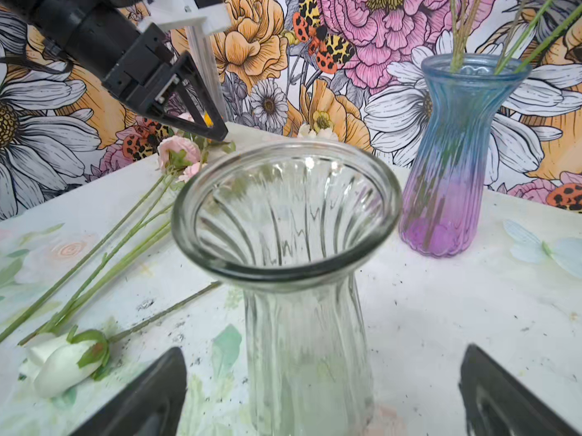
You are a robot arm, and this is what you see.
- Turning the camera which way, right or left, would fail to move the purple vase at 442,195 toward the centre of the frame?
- Left.
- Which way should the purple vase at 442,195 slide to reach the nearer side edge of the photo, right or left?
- Right.
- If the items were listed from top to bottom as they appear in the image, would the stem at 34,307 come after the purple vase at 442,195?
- Yes.
